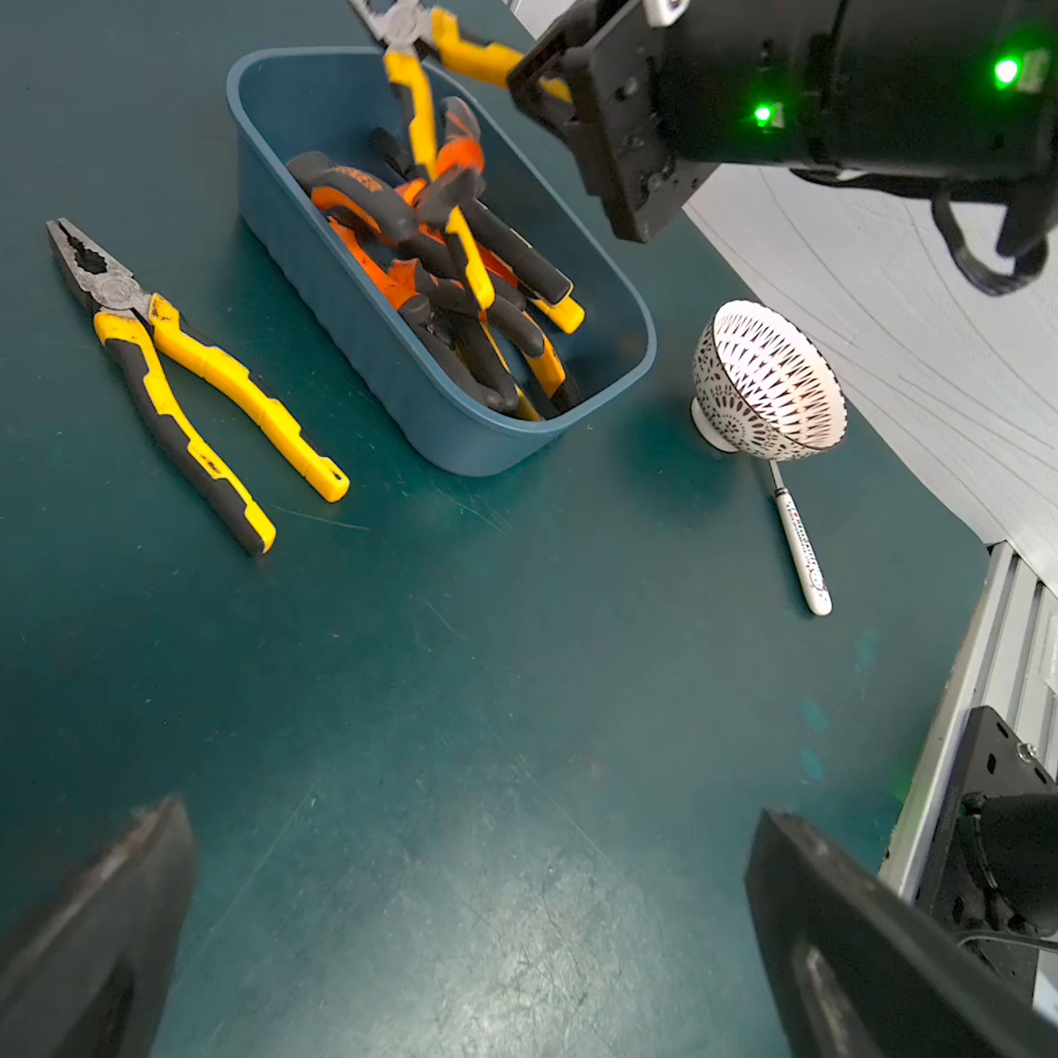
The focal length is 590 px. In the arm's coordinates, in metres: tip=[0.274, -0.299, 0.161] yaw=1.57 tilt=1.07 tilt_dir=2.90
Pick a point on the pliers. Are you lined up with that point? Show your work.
Pliers: pixel (138, 321)
Spot straight below the gripper: (302, 874)
Offset right in the image ≈ -0.105 m
Offset up in the image ≈ 0.199 m
Image right, in the arm's axes = (cos(yaw), sin(yaw)) = (cos(1.57), sin(1.57)) = (0.001, 1.000)
Image up, in the arm's axes = (-sin(yaw), cos(yaw)) = (-1.000, 0.001)
Move = offset right * image right + offset up * image up = -0.105 * (0.001, 1.000) + 0.199 * (-1.000, 0.001) = (-0.199, -0.105) m
Target = tip + move = (0.274, -0.299) + (-0.199, -0.105) = (0.075, -0.404) m
Length of the move = sqrt((-0.199)^2 + (-0.105)^2) = 0.225 m
Lined up (within 0.02 m)? 0.225 >= 0.02, so no
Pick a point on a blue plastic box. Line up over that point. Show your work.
Blue plastic box: pixel (309, 97)
Spot straight below the gripper: (302, 874)
Offset right in the image ≈ -0.058 m
Offset up in the image ≈ 0.358 m
Image right, in the arm's axes = (cos(yaw), sin(yaw)) = (cos(1.57), sin(1.57)) = (0.001, 1.000)
Image up, in the arm's axes = (-sin(yaw), cos(yaw)) = (-1.000, 0.001)
Move = offset right * image right + offset up * image up = -0.058 * (0.001, 1.000) + 0.358 * (-1.000, 0.001) = (-0.358, -0.058) m
Target = tip + move = (0.274, -0.299) + (-0.358, -0.058) = (-0.084, -0.357) m
Length of the move = sqrt((-0.358)^2 + (-0.058)^2) = 0.363 m
Lined up to begin with (within 0.02 m)? 0.363 >= 0.02, so no
